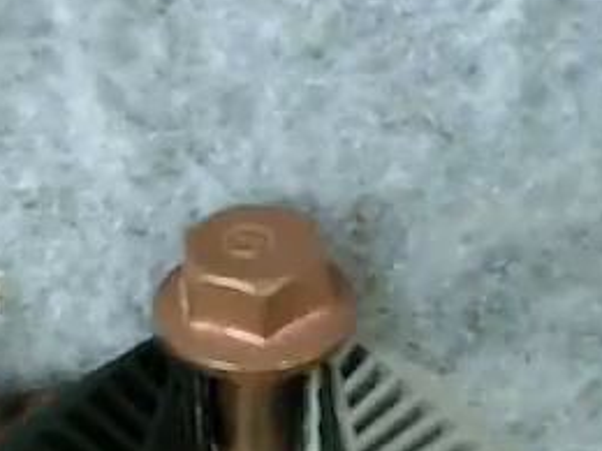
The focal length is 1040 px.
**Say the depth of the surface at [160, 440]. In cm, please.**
10.7 centimeters

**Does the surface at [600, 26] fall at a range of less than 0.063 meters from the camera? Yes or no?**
No

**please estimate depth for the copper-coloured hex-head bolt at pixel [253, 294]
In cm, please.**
10.2 centimeters

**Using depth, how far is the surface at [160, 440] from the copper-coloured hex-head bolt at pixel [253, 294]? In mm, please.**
18 millimeters

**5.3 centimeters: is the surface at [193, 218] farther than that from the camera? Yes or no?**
Yes

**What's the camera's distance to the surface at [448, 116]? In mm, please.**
109 millimeters

